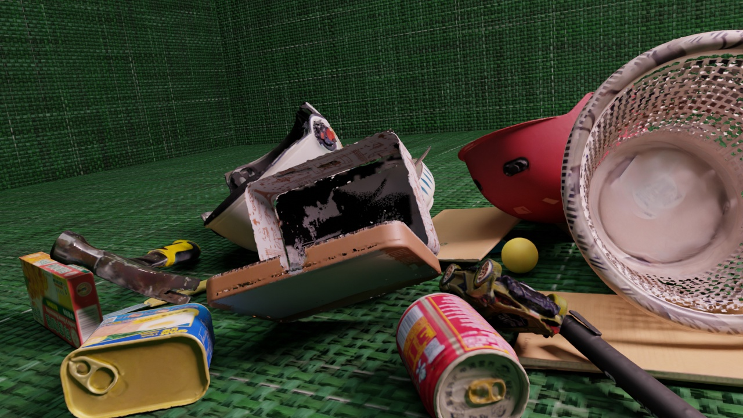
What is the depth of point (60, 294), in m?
0.550
